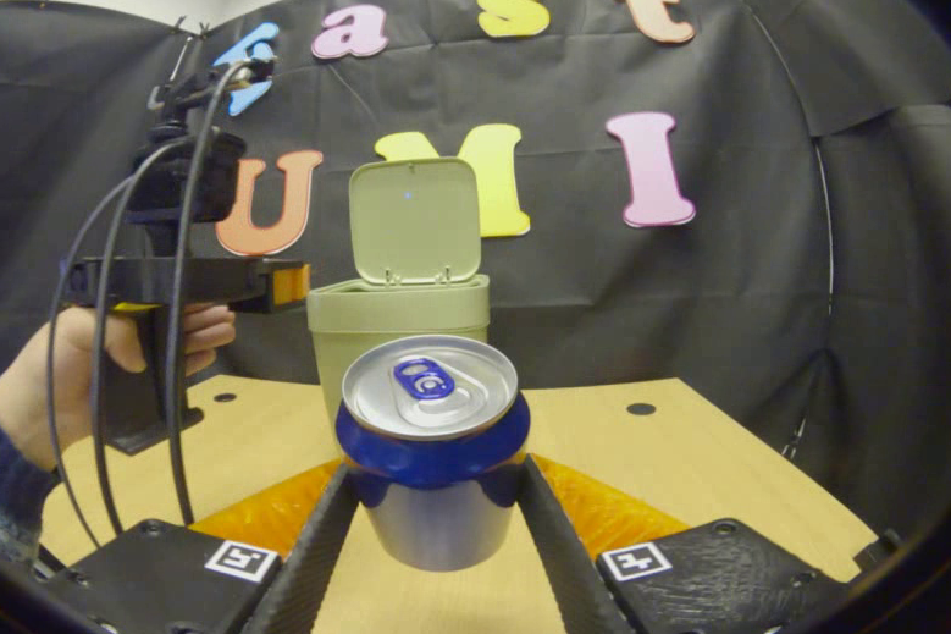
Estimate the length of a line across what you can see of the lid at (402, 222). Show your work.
Physical size ≈ 19.2 cm
Opposite edges: (350, 226), (478, 218)
Apparent size = √((478 - 350)² + (226 - 218)²) = 128 px
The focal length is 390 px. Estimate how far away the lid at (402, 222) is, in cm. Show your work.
Distance from the camera = focal length × physical size / apparent size = 390 × 19.2 / 128 = 58.5 cm
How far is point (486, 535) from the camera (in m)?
0.12
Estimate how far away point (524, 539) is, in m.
0.34
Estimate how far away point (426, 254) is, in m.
0.57
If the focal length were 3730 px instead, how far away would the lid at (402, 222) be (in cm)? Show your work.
Distance from the camera = focal length × physical size / apparent size = 3730 × 19.2 / 128 = 559.5 cm
